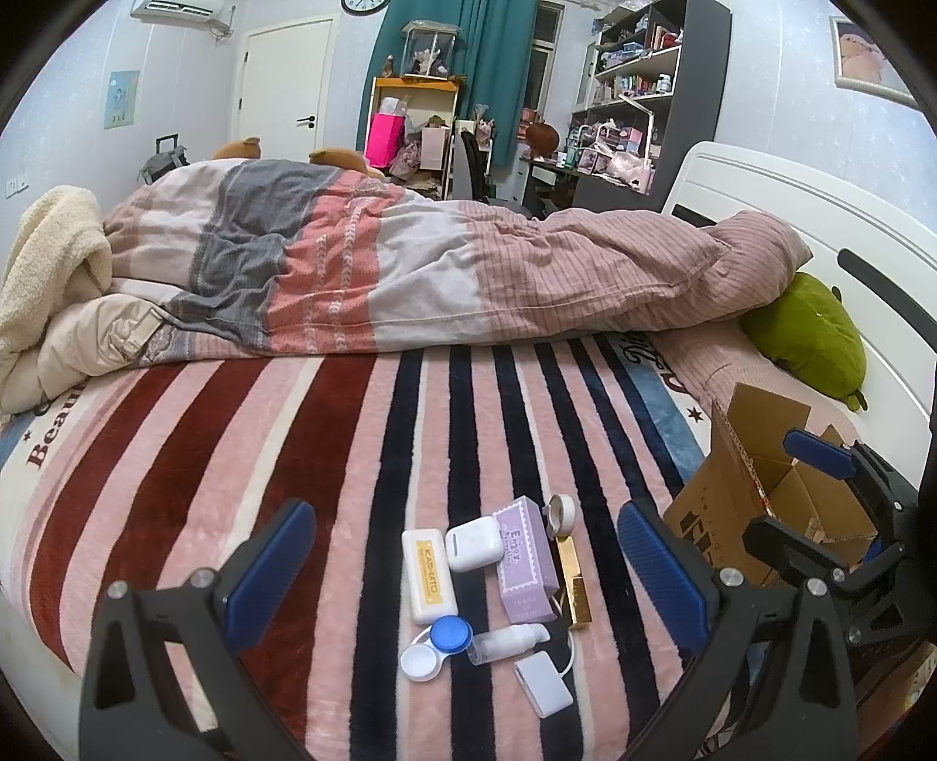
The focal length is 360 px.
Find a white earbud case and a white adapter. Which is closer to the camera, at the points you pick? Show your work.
White earbud case: at (472, 545), depth ≈ 27.9 cm
White adapter: at (543, 682), depth ≈ 19.7 cm
Comparison: 19.7 < 27.9
Answer: white adapter
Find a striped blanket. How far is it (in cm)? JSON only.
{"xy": [293, 468], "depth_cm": 32.0}
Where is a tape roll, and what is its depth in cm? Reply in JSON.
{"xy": [560, 512], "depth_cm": 30.1}
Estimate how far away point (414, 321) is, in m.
0.484
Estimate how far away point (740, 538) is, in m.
0.203
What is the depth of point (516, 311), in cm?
51.0
